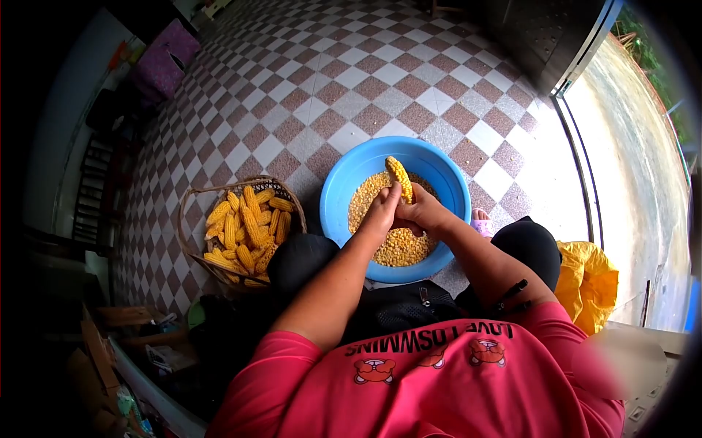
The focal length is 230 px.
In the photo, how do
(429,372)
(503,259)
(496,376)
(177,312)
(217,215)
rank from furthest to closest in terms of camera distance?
(177,312), (217,215), (503,259), (429,372), (496,376)

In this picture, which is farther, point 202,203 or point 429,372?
point 202,203

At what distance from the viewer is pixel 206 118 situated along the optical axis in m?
1.091

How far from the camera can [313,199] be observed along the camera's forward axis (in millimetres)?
889

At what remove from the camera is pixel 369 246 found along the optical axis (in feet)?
1.240

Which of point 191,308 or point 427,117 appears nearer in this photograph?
point 191,308

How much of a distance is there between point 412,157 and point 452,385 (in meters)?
0.692

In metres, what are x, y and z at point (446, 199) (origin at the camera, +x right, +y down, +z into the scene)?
(0.280, -0.086, 0.724)

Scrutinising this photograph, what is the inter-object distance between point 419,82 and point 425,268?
32.83 inches

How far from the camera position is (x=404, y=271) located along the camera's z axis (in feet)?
2.235

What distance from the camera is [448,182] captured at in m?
0.669

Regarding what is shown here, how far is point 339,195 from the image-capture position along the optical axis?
0.745m

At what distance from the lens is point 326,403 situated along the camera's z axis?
148 mm

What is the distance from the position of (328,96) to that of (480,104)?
28.41 inches

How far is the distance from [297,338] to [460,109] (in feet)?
3.336

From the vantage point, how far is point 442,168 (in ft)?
2.184

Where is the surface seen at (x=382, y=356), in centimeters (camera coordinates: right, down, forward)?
(2.0, 13.8, 20.6)

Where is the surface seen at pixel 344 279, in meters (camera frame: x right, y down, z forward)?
(-0.029, 0.084, 0.341)

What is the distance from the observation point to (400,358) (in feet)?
0.668

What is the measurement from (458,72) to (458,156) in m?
0.494

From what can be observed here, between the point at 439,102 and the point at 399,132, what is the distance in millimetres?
242

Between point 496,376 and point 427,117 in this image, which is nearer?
point 496,376

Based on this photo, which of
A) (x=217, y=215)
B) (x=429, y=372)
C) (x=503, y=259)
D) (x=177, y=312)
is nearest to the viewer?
(x=429, y=372)
